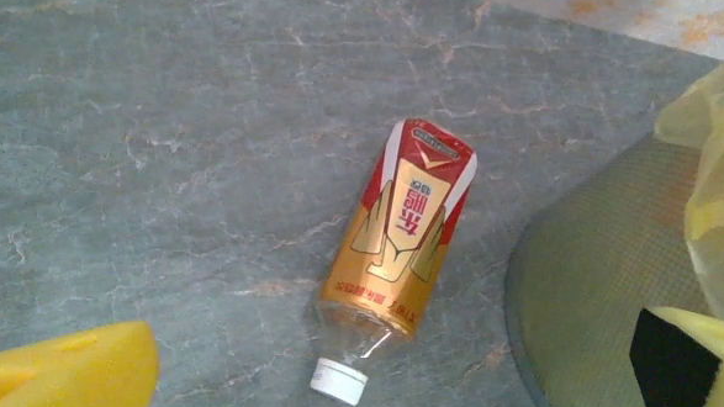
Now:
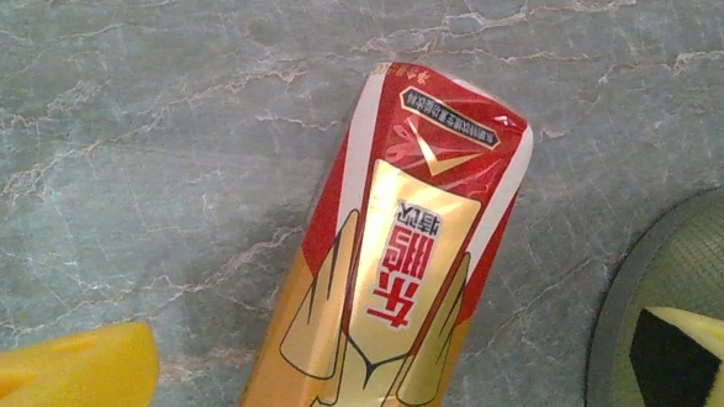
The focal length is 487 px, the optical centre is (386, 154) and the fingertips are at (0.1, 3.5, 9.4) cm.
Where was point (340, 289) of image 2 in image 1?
[383, 214]
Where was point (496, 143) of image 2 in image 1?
[458, 158]
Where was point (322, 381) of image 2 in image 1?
[374, 255]
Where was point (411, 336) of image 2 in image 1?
[417, 240]
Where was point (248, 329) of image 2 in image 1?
[317, 269]
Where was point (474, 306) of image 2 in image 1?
[449, 238]
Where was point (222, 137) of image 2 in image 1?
[307, 163]
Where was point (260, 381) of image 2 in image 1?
[339, 264]
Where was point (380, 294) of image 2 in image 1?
[402, 218]
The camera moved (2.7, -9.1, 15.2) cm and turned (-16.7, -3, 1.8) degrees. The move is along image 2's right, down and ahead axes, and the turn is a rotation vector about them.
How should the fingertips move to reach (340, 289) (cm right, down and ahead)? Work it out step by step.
In image 1: (383, 214)
Lens distortion: small
With the camera's turn undone = (383, 214) rotated by (16.7, 3, -1.8) degrees = (408, 71)
Shift in y = 71 − 289 = -218 px
Pixels from centre = 71 − 154 = -83 px
Depth = (focal length × move down − pixels from centre × move ahead) / shift = (487 × (-9.1) − (-83) × 15.2) / (-218) = (-4431.7 − (-1261.6)) / (-218) = -3170.1 / (-218) = 14.5 cm
Right of the camera = (x − centre x) × depth / focal length = (340 − 386) × 14.5 / 487 = -1.4 cm
Down from the camera = (y − centre y) × depth / focal length = (289 − 154) × 14.5 / 487 = 4.0 cm
From the fingertips = (right, down, depth) − fingertips = (-1.4, 4.0, 14.5) − (0.1, 3.5, 9.4) = (-1.5, 0.5, 5.1) cm
Would closing now pinch that exact spot? no
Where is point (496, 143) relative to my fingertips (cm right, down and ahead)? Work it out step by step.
In image 1: (458, 158)
Lens distortion: small
With the camera's turn undone = (458, 158) rotated by (16.7, 3, -1.8) degrees = (486, 9)
Shift in y = 9 − 143 = -134 px
Pixels from centre = 9 − 154 = -145 px
Depth = (focal length × move down − pixels from centre × move ahead) / shift = (487 × (-9.1) − (-145) × 15.2) / (-134) = (-4431.7 − (-2204)) / (-134) = -2227.7 / (-134) = 16.6 cm
Right of the camera = (x − centre x) × depth / focal length = (496 − 386) × 16.6 / 487 = 3.7 cm
Down from the camera = (y − centre y) × depth / focal length = (143 − 154) × 16.6 / 487 = -0.4 cm
From the fingertips = (right, down, depth) − fingertips = (3.7, -0.4, 16.6) − (0.1, 3.5, 9.4) = (3.6, -3.9, 7.2) cm
Would closing now pinch that exact spot? no
